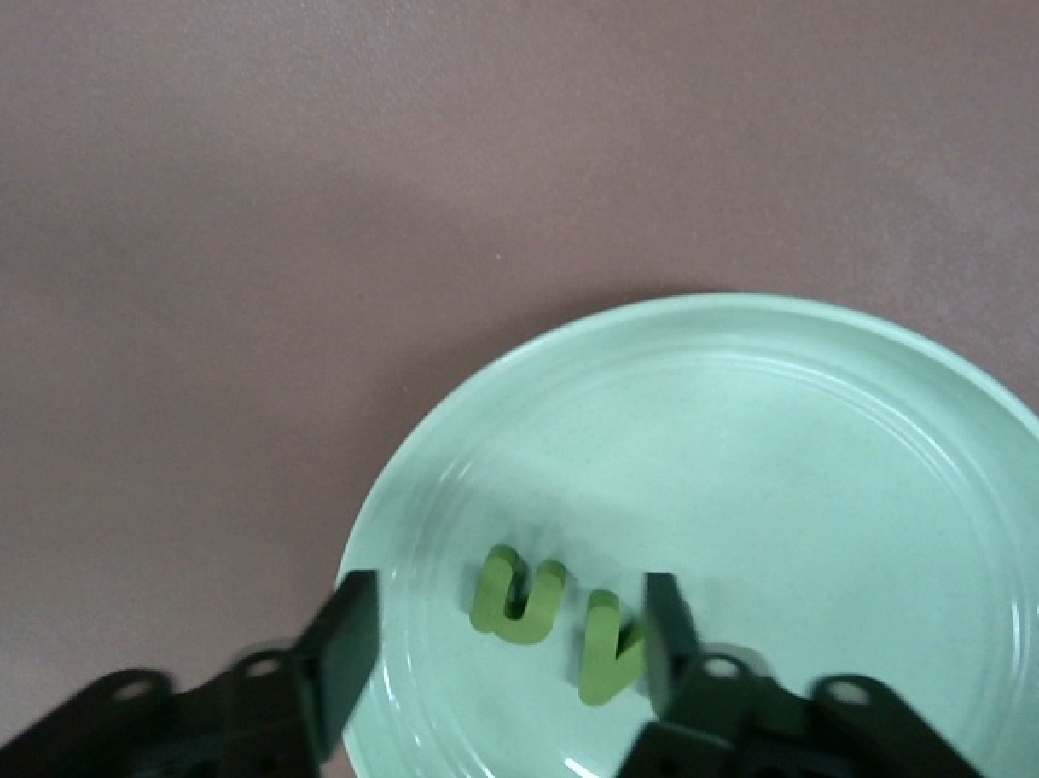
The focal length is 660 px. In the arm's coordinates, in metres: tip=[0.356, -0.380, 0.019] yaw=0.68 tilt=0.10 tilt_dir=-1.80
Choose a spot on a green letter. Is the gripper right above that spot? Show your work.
Green letter: at (524, 623)
Spot straight below the gripper: (519, 592)
Error right in the image ≈ 0.002 m
Error up in the image ≈ -0.009 m
Image right, in the arm's axes = (cos(yaw), sin(yaw)) = (cos(0.68), sin(0.68)) = (0.778, 0.629)
Image up, in the arm's axes = (-sin(yaw), cos(yaw)) = (-0.629, 0.778)
Move = error right × image right + error up × image up = 0.002 × (0.778, 0.629) + (-0.009) × (-0.629, 0.778) = (0.007, -0.006) m
Target = tip + move = (0.356, -0.380) + (0.007, -0.006) = (0.363, -0.386) m
Distance to move = √(0.007² + (-0.006)²) = 0.009 m
Lined up (within 0.02 m)? 0.009 < 0.02, so yes
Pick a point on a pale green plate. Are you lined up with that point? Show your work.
Pale green plate: at (859, 509)
Spot straight below the gripper: (519, 592)
Error right in the image ≈ 0.091 m
Error up in the image ≈ 0.022 m
Image right, in the arm's axes = (cos(yaw), sin(yaw)) = (cos(0.68), sin(0.68)) = (0.778, 0.629)
Image up, in the arm's axes = (-sin(yaw), cos(yaw)) = (-0.629, 0.778)
Move = error right × image right + error up × image up = 0.091 × (0.778, 0.629) + 0.022 × (-0.629, 0.778) = (0.057, 0.074) m
Target = tip + move = (0.356, -0.380) + (0.057, 0.074) = (0.413, -0.306) m
Distance to move = √(0.057² + 0.074²) = 0.093 m
Lined up (within 0.02 m)? 0.093 ≥ 0.02, so no
